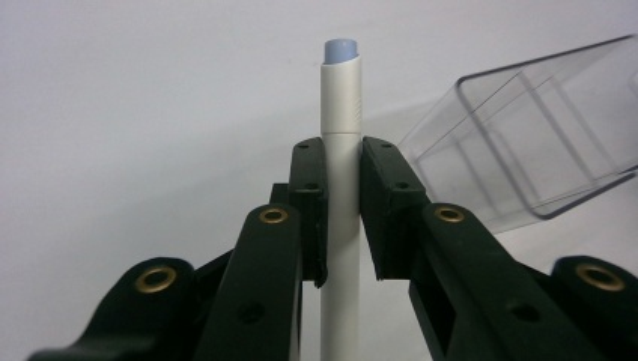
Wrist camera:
Operator: what's the real distance point [122, 229] to the pale blue end cap at pixel [340, 51]
Give it in cm.
Robot: 15.5 cm
Operator: Does the pale blue end cap at pixel [340, 51] lie farther from the camera than point [122, 229]? Write 1 for yes and 0 for no.
Robot: 0
Operator: point [41, 321] further than 30 cm from cam
Write 1 for yes and 0 for no.
Robot: 0
Operator: Would you say point [41, 163] lies more than 8 cm from where the camera is? Write 1 for yes and 0 for no.
Robot: 1
Operator: What's the distance to point [584, 230] from the camera position in cm?
Robot: 24.2 cm
Operator: please estimate depth for point [95, 160]
Give it in cm.
Robot: 18.8 cm
Operator: What's the distance from my viewpoint to point [364, 307] in cm?
Robot: 19.0 cm
